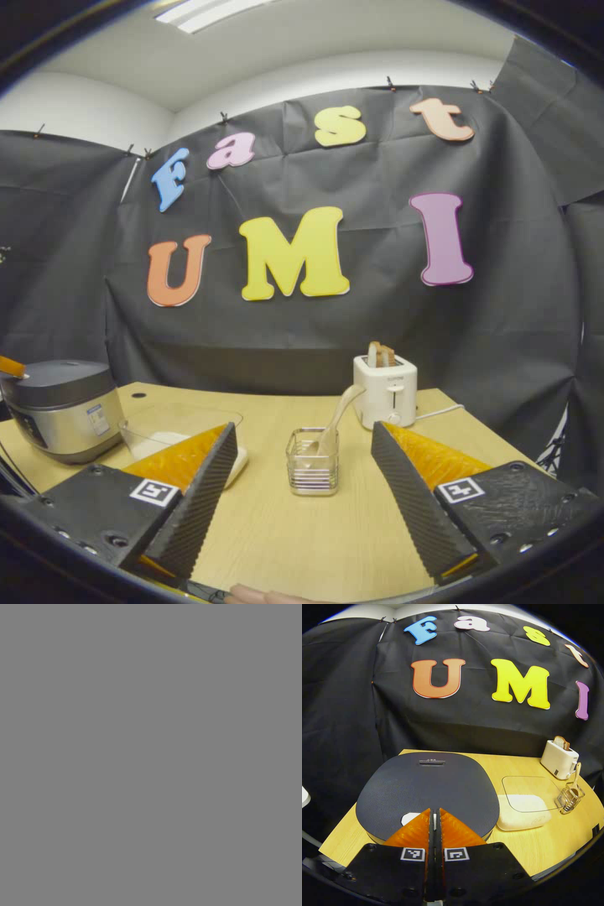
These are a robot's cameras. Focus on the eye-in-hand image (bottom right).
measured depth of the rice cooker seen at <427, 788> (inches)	6.8
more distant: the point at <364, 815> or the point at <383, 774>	point at <383, 774>
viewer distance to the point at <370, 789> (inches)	6.0
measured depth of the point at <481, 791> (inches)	6.8
